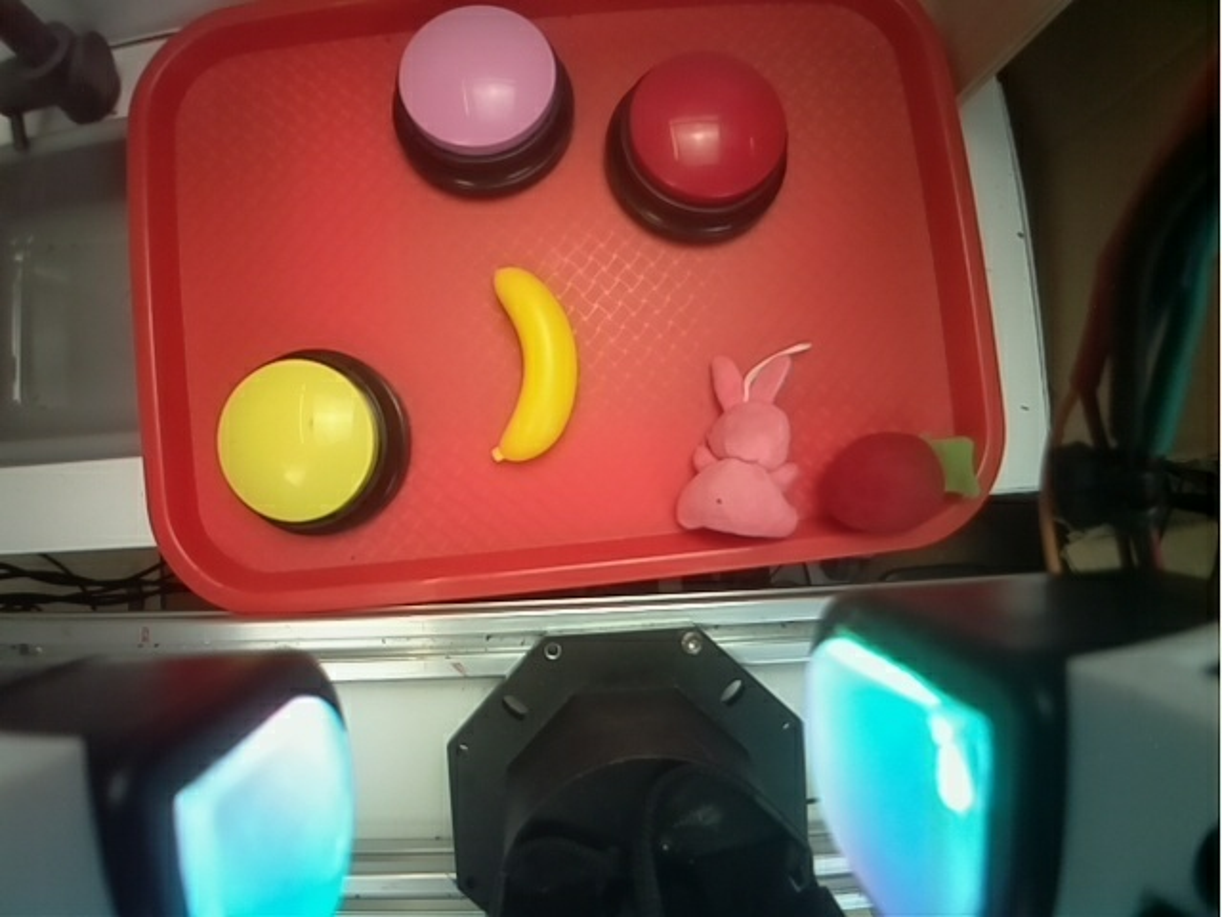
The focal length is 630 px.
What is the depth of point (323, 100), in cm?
29.9
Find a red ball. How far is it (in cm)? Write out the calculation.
Pixel: (883, 482)
Edge pixels: (815, 493), (943, 475)
Size in pixels = √((943 - 815)² + (493 - 475)²) = 129 px
Real size ≈ 5.5 cm
Distance from the camera = focal length × real size / size in pixels = 630 × 5.5 / 129 = 26.9 cm
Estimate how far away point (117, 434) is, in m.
0.290
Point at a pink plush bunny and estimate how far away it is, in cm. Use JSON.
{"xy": [741, 467], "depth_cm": 27.1}
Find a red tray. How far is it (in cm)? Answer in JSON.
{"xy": [917, 289], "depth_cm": 30.7}
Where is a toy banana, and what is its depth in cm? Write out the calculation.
Pixel: (537, 363)
Edge pixels: (536, 457), (537, 278)
Size in pixels = √((537 - 536)² + (457 - 278)²) = 179 px
Real size ≈ 8.1 cm
Distance from the camera = focal length × real size / size in pixels = 630 × 8.1 / 179 = 28.5 cm
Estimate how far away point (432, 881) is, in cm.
27.5
